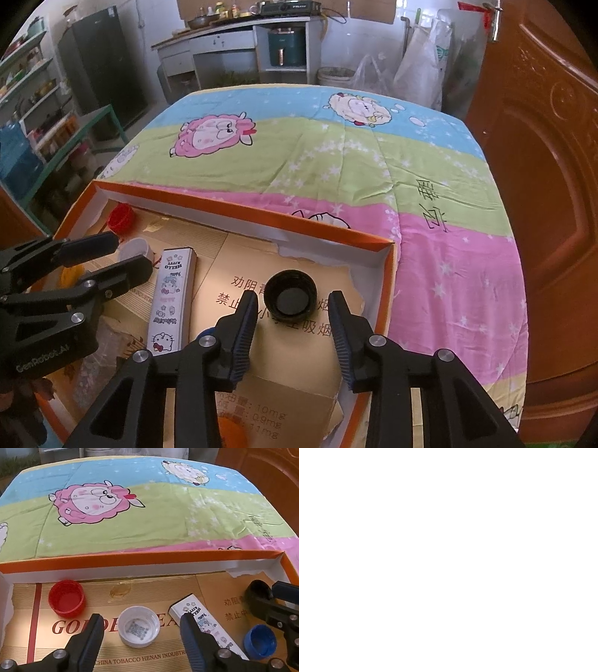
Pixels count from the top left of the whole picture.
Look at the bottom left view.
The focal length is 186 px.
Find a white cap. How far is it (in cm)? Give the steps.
Position in the image: (139, 626)
Edge pixels: (116, 626), (160, 626)
Size in pixels = 160 - 116 = 44 px
Real size ≈ 3.2 cm
Depth = focal length * real size / size in pixels = 186 * 3.2 / 44 = 13.5 cm
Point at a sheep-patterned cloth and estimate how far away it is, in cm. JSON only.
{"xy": [145, 515], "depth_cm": 22.5}
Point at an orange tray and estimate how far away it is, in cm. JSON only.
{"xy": [133, 560], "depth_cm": 14.8}
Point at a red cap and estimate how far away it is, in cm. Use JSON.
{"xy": [67, 598], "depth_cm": 14.4}
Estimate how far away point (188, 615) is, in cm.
11.2
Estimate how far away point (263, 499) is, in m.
0.325
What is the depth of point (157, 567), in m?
0.158
